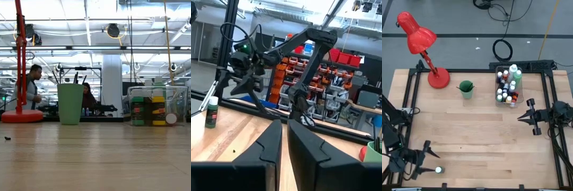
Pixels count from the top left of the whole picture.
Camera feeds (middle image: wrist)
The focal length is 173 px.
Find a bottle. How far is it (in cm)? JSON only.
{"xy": [211, 111], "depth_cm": 53.9}
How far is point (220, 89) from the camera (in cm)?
76.1
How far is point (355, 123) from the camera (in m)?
2.569
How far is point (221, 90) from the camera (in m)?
0.763
